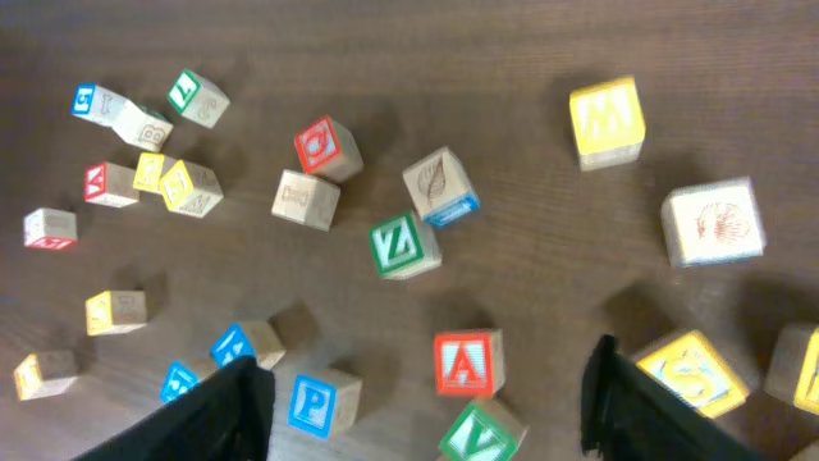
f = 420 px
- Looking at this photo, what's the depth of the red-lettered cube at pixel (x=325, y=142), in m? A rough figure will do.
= 0.27
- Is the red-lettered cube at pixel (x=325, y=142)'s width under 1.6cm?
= no
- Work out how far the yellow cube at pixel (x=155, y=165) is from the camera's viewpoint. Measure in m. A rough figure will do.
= 0.34
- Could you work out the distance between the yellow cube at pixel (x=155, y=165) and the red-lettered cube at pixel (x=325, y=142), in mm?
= 166
